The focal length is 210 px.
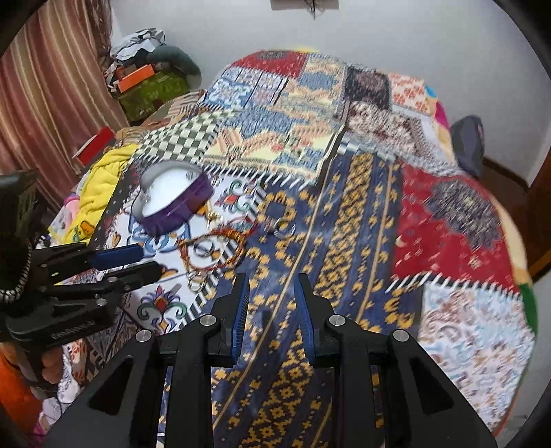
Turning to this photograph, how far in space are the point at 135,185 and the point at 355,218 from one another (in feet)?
1.082

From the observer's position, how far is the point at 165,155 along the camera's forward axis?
1.007ft

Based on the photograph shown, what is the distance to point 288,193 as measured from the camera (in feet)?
0.737

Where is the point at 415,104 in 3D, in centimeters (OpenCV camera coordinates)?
(42.9, -36.2, 43.3)

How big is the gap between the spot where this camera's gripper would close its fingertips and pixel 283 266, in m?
0.061

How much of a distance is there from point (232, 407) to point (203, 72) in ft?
6.325

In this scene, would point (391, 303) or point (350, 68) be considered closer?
point (391, 303)

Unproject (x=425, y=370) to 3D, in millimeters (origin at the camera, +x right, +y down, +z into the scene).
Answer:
(52, 48, 44)

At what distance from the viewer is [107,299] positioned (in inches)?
4.05

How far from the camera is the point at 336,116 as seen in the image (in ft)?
1.477

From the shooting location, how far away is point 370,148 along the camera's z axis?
0.257 meters

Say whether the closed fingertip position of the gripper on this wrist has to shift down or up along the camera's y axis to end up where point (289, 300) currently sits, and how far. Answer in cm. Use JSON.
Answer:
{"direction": "down", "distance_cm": 2.4}

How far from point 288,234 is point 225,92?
0.512 metres

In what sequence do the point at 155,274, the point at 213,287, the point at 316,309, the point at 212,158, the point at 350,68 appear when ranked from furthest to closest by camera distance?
the point at 350,68, the point at 212,158, the point at 213,287, the point at 155,274, the point at 316,309

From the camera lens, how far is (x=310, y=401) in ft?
0.382

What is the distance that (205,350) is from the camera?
0.064m

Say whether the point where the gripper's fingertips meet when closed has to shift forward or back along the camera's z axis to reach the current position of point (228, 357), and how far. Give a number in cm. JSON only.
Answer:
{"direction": "back", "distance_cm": 6.5}

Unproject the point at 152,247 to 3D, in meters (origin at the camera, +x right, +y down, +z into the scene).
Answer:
(-0.131, 0.022, 0.215)

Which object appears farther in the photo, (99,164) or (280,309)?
(99,164)

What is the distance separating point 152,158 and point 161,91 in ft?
4.681

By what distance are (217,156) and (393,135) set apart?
39.8 cm

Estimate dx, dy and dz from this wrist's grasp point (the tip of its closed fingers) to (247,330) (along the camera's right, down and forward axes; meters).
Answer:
(-0.018, 0.047, 0.029)

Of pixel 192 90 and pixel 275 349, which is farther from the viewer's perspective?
pixel 192 90

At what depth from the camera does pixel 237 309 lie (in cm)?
8.8

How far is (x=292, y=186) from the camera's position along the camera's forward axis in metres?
0.224

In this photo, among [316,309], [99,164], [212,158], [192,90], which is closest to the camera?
[316,309]

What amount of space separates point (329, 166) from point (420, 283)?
0.152 m
